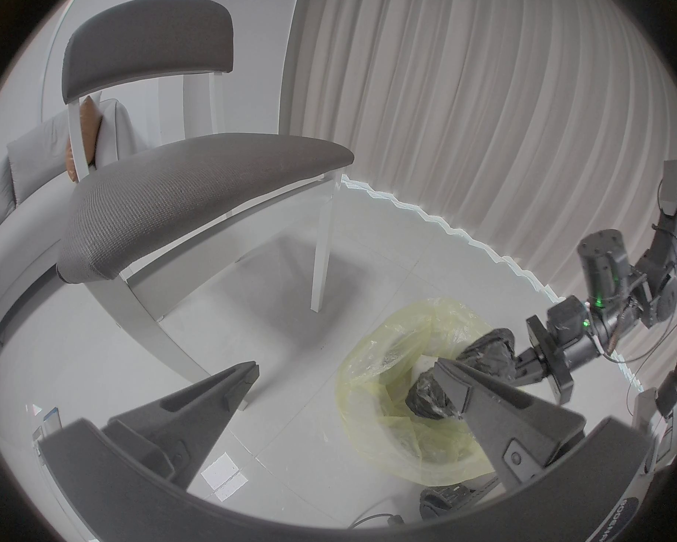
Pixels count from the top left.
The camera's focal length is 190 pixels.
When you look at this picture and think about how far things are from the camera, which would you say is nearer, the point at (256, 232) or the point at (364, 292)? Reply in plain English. Pretty sure it's the point at (256, 232).
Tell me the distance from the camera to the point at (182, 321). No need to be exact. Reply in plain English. 46 centimeters from the camera.
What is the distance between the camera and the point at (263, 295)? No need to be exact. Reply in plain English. Maybe 59 centimeters.
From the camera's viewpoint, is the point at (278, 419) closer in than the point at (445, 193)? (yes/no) yes
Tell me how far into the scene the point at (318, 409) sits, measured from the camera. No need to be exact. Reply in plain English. I'd estimate 38 centimeters.
